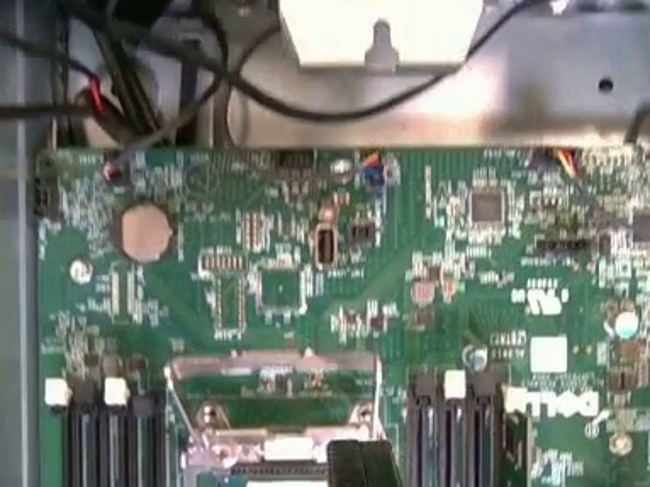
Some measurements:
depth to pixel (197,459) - 23.7 centimetres
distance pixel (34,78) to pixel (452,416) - 19.4 centimetres
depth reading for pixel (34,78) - 24.0 centimetres
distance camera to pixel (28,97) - 23.6 centimetres
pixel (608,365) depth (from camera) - 24.3 centimetres
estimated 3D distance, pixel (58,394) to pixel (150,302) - 4.4 centimetres
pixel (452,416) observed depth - 23.8 centimetres
